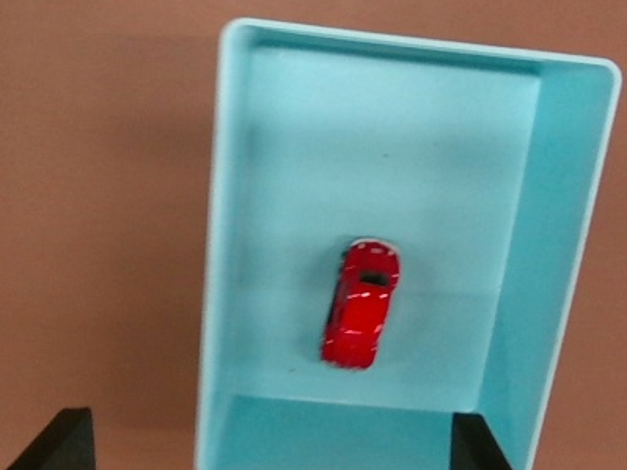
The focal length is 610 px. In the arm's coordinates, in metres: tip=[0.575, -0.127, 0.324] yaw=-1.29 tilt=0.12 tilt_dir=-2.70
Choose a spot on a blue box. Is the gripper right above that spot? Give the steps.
Blue box: pixel (448, 150)
Where the gripper would land: (292, 187)
Error right in the image: about 0.124 m
Error up in the image: about 0.028 m
Image right, in the arm's axes = (cos(yaw), sin(yaw)) = (cos(-1.29), sin(-1.29)) = (0.277, -0.961)
Image up, in the arm's axes = (-sin(yaw), cos(yaw)) = (0.961, 0.277)
Move = error right * image right + error up * image up = 0.124 * (0.277, -0.961) + 0.028 * (0.961, 0.277) = (0.061, -0.111) m
Target = tip + move = (0.575, -0.127) + (0.061, -0.111) = (0.636, -0.238) m
Length of the move = sqrt(0.061^2 + (-0.111)^2) = 0.127 m
Lined up (within 0.02 m)? 0.127 >= 0.02, so no
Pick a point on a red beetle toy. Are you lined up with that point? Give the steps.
Red beetle toy: pixel (371, 268)
Where the gripper would land: (292, 187)
Error right in the image: about 0.059 m
Error up in the image: about -0.053 m
Image right, in the arm's axes = (cos(yaw), sin(yaw)) = (cos(-1.29), sin(-1.29)) = (0.277, -0.961)
Image up, in the arm's axes = (-sin(yaw), cos(yaw)) = (0.961, 0.277)
Move = error right * image right + error up * image up = 0.059 * (0.277, -0.961) + (-0.053) * (0.961, 0.277) = (-0.035, -0.071) m
Target = tip + move = (0.575, -0.127) + (-0.035, -0.071) = (0.540, -0.198) m
Length of the move = sqrt((-0.035)^2 + (-0.071)^2) = 0.079 m
Lined up (within 0.02 m)? 0.079 >= 0.02, so no
